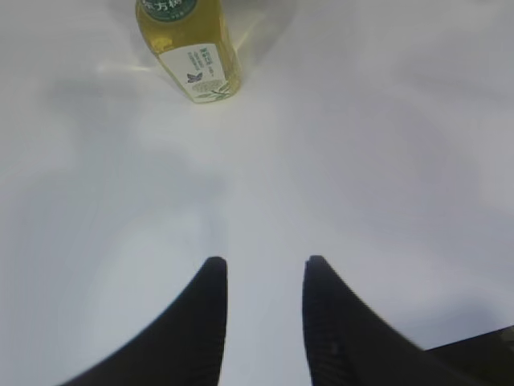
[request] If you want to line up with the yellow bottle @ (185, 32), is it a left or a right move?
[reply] left
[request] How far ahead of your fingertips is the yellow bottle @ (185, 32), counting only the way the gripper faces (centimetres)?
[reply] 20.0
